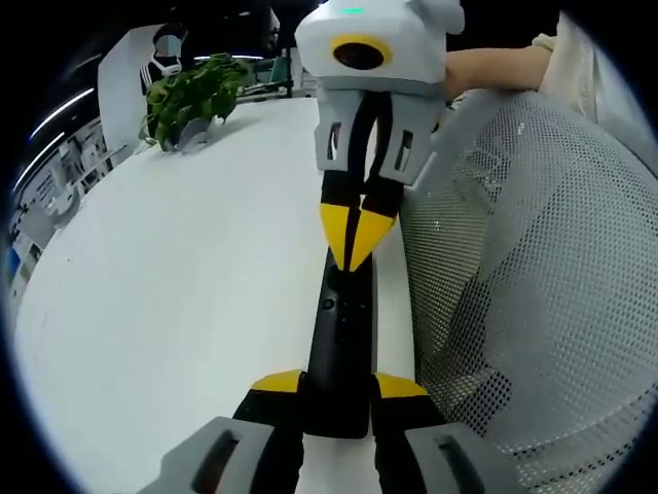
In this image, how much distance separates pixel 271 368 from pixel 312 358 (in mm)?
33

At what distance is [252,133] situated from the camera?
463mm

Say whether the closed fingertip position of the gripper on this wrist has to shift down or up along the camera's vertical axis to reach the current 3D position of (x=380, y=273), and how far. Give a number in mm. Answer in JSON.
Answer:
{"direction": "up", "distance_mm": 42}

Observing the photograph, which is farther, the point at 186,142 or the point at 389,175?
the point at 186,142

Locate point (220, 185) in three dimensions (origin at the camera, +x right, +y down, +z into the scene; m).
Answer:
(-0.176, -0.115, 0.273)

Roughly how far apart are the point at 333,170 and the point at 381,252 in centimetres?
9.4

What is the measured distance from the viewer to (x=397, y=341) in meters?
0.147

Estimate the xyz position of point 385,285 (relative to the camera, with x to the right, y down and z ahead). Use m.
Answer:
(0.038, 0.018, 0.178)

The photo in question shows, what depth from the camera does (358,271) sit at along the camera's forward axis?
0.173 metres

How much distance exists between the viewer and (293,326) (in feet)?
0.494

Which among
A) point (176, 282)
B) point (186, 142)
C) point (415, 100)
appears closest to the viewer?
point (415, 100)

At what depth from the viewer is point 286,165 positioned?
31.7 centimetres

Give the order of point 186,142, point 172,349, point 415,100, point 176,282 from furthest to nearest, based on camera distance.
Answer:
point 186,142 → point 176,282 → point 172,349 → point 415,100

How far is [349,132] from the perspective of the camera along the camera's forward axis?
0.403 feet

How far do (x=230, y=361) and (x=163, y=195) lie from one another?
0.311 meters

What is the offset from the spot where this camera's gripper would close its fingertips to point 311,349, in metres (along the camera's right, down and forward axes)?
(-0.015, 0.003, 0.005)

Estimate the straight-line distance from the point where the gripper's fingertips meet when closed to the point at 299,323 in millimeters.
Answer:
39

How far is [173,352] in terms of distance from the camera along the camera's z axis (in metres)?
0.122

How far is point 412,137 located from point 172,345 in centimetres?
23.0

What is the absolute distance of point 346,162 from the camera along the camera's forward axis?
0.131 meters

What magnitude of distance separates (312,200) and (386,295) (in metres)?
0.147

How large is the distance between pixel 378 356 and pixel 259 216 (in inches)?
7.36

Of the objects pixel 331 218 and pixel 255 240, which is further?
pixel 255 240

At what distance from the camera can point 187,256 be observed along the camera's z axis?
18.4 cm

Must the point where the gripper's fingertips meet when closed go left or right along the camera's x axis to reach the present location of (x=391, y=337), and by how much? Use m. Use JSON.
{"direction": "right", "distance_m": 0.040}

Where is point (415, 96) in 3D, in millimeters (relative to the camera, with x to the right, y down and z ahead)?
(47, -102, 97)

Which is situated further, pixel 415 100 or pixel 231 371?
pixel 231 371
